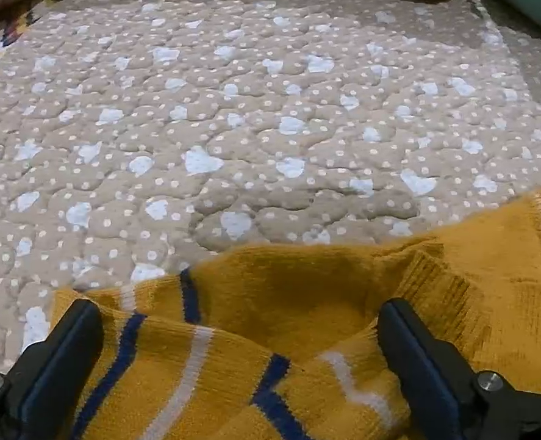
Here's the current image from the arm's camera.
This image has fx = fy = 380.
What's the depth to point (483,183)?
Answer:
16.3 centimetres.
Given point (160,406) and the quilted bed at (219,109), return the one closer to the camera.
Answer:
Point (160,406).
Looking at this photo, what's the depth of point (336,171)?
Answer:
16.3 centimetres.
What's the distance from my viewpoint to point (117,108)?
Answer:
18.2 centimetres.
